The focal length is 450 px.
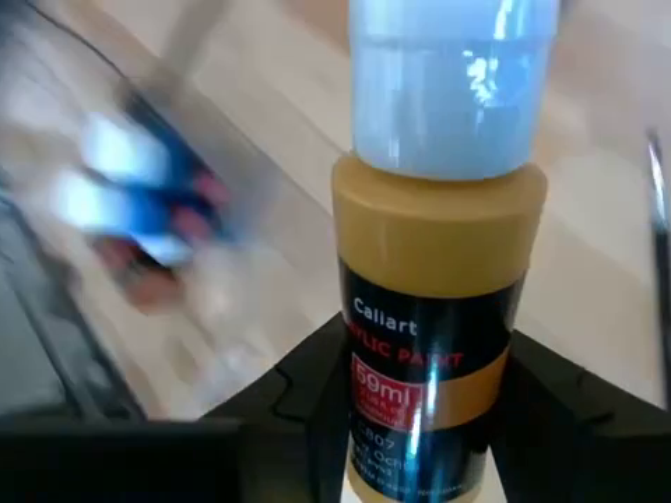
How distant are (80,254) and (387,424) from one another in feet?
1.42

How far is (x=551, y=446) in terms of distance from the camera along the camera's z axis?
6.4cm

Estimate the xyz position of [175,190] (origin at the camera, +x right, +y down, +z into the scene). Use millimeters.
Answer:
(-88, -34, 258)

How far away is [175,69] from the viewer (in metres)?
0.36

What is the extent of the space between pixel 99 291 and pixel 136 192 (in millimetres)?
210

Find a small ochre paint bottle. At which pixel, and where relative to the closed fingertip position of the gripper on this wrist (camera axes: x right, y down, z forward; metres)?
(441,266), offset (-0.004, -0.017, -0.044)

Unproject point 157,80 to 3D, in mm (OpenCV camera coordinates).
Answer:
(-142, -137, 375)

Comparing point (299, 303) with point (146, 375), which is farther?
point (146, 375)

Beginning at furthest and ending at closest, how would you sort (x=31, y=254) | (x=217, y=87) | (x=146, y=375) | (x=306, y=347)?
(x=31, y=254) > (x=146, y=375) > (x=217, y=87) > (x=306, y=347)

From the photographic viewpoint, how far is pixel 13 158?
1.686 ft

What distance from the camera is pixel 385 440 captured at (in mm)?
82

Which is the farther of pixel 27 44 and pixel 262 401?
pixel 27 44

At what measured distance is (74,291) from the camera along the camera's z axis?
44.3 centimetres

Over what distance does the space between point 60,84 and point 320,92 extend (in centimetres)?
31.6

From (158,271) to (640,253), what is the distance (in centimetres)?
31.0

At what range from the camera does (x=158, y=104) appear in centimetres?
37.4

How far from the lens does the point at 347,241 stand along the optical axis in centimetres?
7.2

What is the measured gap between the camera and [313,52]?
287 millimetres

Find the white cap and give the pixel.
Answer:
[453, 84]
